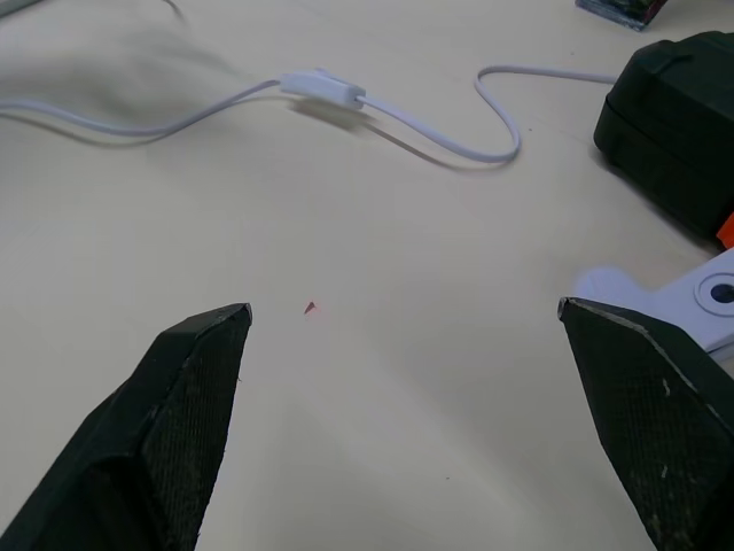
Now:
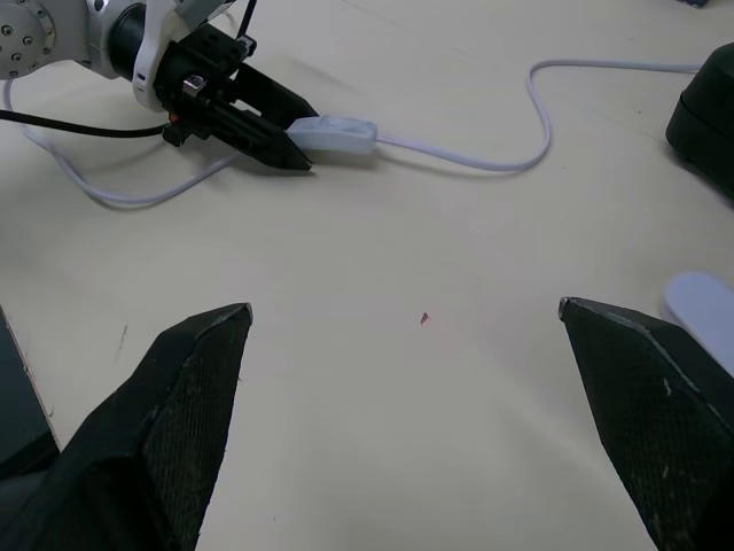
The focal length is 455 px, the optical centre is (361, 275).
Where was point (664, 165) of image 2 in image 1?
[592, 168]
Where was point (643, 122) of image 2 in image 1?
[575, 127]
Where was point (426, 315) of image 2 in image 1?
[312, 304]
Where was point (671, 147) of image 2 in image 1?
[598, 150]
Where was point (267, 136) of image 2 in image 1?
moved
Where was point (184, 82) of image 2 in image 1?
moved
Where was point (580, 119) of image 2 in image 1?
[511, 120]
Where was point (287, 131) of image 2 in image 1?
moved
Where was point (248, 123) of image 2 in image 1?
moved
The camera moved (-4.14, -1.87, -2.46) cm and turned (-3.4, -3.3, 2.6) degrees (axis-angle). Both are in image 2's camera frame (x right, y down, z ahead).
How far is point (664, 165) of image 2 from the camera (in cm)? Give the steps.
In image 1: (592, 168)
Lens distortion: small
Without the rotation = (592, 168) rotated by (3.4, 3.3, -2.6) degrees = (624, 124)
Disparity in y = 124 - 165 = -41 px
Pixels from centre = 124 - 275 = -151 px
Depth = (focal length * move down - pixels from centre * move ahead) / disparity = (455 * (-1.87) - (-151) * (-2.46)) / (-41) = (-850.85 - 371.46) / (-41) = -1222.31 / (-41) = 29.8 cm
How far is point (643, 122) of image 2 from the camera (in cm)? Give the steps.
In image 1: (575, 127)
Lens distortion: small
Without the rotation = (575, 127) rotated by (3.4, 3.3, -2.6) degrees = (605, 81)
Disparity in y = 81 - 122 = -41 px
Pixels from centre = 81 - 275 = -194 px
Depth = (focal length * move down - pixels from centre * move ahead) / disparity = (455 * (-1.87) - (-194) * (-2.46)) / (-41) = (-850.85 - 477.24) / (-41) = -1328.09 / (-41) = 32.4 cm
